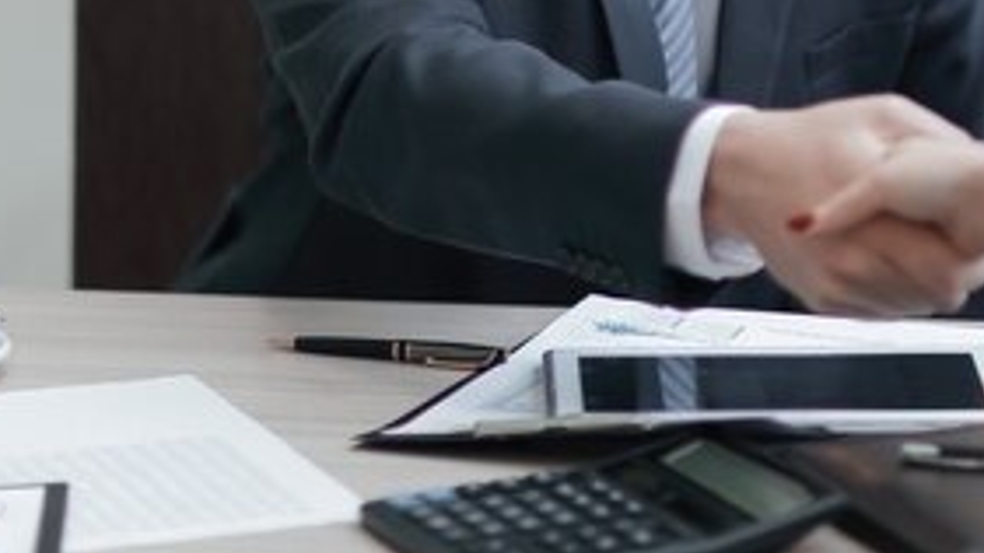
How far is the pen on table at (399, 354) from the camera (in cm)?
340.7
